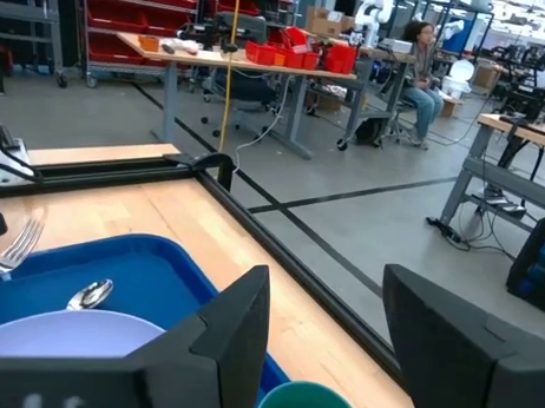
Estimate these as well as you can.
To point my fingers straight at the spoon seen at (86, 300), up or down in my image? Return JSON. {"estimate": "down"}
Distance of the cup seen at (301, 402) from the lens (cm)? Return JSON. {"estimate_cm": 29.0}
Is the spoon seen at (86, 300) found on the right side of the jaws from the camera's view? Return JSON. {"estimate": false}
If we only count the gripper's forward direction, how far is the spoon seen at (86, 300) from the fingertips (cm)? Return JSON. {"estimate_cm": 26.9}
How far should the fingers shift up or down, in the wrist frame, to be in line with the cup seen at (301, 402) (cm)? Return JSON. Positive means down. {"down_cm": 18.1}
